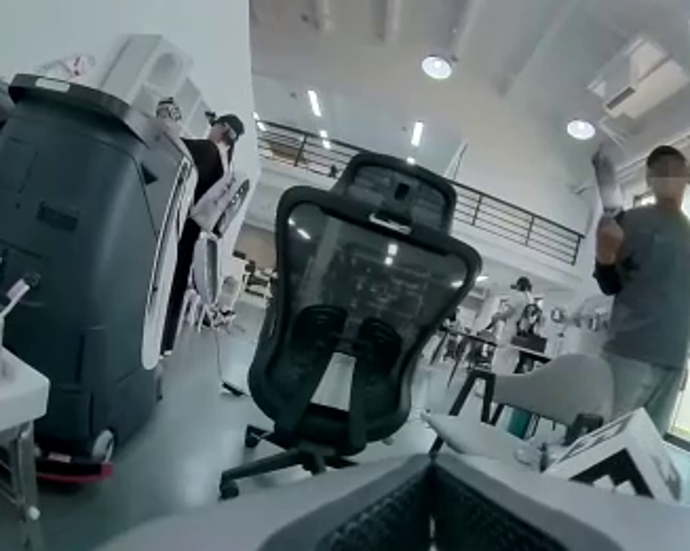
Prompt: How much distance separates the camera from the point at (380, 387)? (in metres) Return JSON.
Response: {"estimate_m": 0.905}

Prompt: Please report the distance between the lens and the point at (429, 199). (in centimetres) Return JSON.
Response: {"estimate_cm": 74.4}

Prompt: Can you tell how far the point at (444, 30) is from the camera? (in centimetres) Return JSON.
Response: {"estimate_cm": 501.5}

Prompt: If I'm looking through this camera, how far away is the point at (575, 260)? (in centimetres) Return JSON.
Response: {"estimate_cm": 560.6}

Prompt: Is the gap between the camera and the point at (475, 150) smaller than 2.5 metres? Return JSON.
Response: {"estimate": false}

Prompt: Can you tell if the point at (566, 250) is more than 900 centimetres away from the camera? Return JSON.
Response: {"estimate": false}

